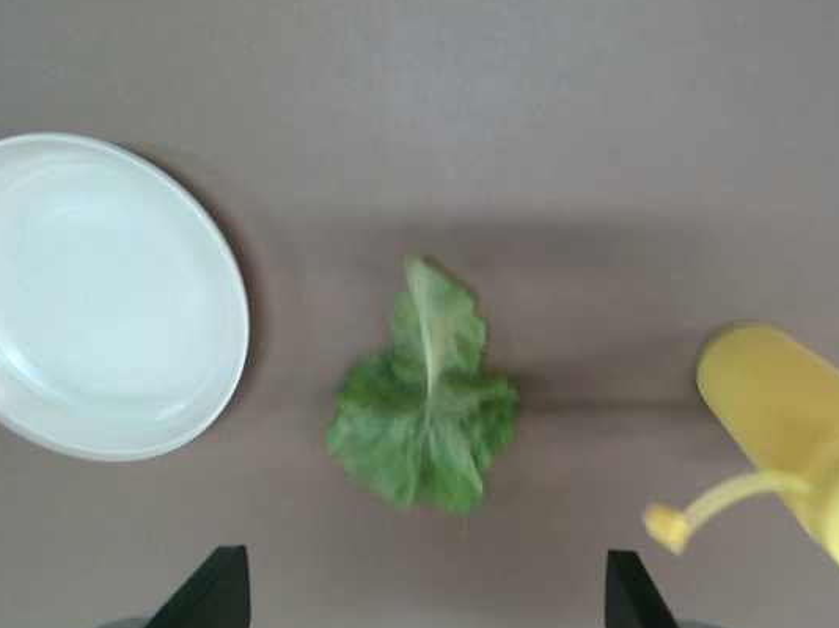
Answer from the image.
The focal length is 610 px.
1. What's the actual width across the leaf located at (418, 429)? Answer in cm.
That'd be about 10.9 cm.
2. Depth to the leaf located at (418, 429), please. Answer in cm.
It's 38.4 cm away.
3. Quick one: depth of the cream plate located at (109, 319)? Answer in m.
0.384 m, roughly.
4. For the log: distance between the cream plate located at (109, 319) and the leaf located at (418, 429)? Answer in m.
roughly 0.209 m
